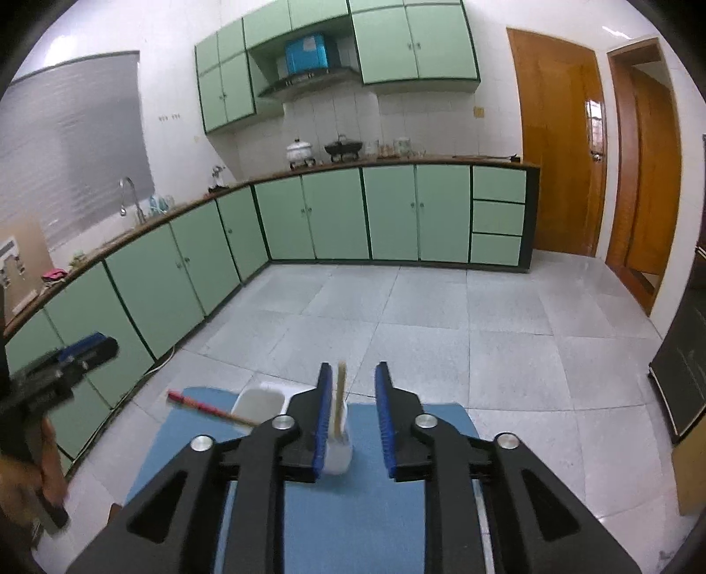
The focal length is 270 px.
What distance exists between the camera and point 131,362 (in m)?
1.115

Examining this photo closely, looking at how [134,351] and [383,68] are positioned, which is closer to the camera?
[134,351]

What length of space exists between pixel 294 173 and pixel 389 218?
2.588 ft

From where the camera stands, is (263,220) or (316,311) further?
(263,220)

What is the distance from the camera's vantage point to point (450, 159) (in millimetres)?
1477

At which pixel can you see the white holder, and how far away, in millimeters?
(337, 455), 316 millimeters

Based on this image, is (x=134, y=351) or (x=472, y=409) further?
(x=134, y=351)

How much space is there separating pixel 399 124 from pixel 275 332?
1.849 metres

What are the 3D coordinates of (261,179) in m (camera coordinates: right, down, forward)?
(-0.737, -0.977, 1.936)

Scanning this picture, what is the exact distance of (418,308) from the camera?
60.18 inches

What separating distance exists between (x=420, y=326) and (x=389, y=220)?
0.828 metres

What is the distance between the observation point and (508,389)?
95.9 cm

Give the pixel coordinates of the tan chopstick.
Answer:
(339, 403)

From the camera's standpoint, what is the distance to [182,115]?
160.3 cm

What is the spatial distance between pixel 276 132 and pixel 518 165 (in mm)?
2115

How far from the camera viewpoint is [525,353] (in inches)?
43.29

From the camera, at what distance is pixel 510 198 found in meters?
1.448

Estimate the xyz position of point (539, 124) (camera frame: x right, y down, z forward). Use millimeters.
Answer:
(1497, -1416, 1433)

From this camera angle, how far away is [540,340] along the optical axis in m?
1.148

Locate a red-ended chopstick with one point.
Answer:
(200, 405)
